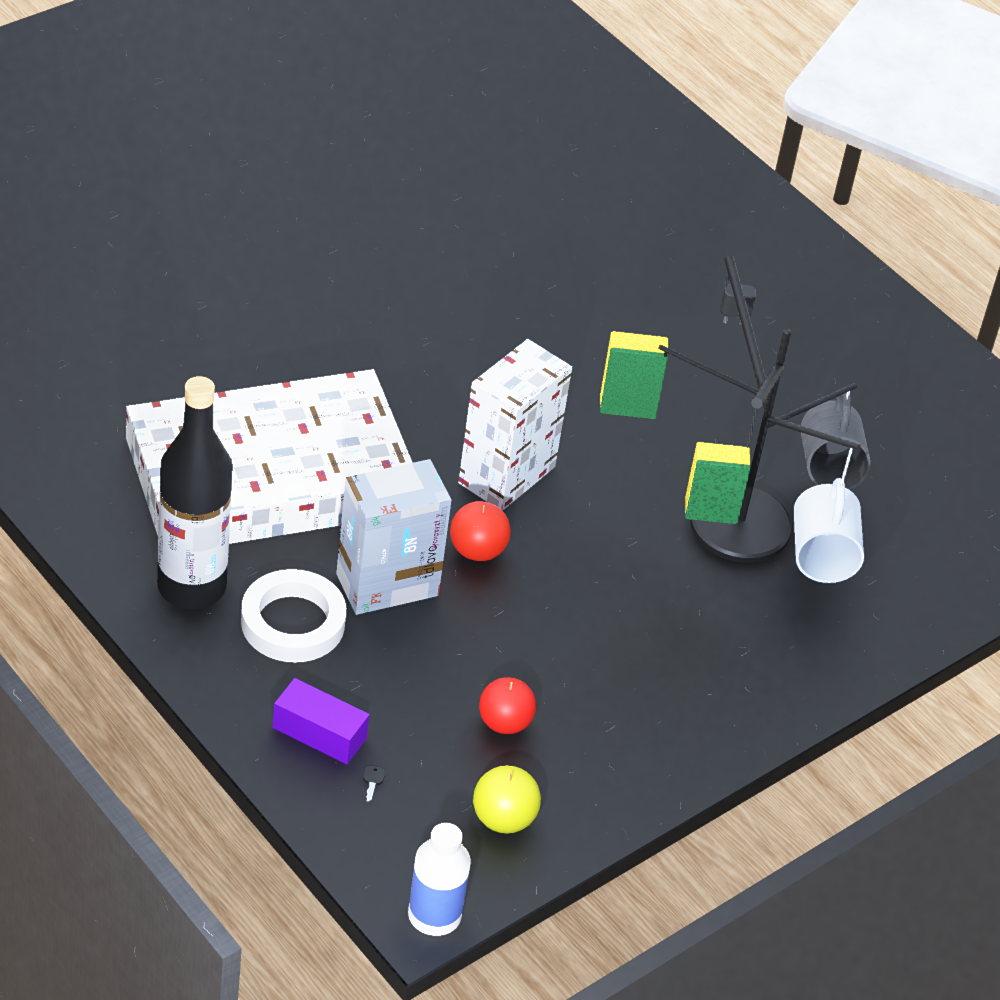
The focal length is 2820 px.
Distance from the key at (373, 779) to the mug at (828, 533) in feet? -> 1.9 feet
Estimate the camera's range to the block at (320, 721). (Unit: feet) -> 9.6 feet
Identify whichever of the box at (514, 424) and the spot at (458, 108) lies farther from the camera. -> the spot at (458, 108)
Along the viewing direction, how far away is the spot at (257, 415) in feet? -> 10.5 feet
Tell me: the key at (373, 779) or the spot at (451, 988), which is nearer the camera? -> the key at (373, 779)
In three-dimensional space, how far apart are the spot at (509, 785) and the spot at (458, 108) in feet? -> 3.9 feet
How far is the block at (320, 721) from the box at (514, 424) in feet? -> 1.4 feet
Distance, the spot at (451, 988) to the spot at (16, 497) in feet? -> 3.1 feet
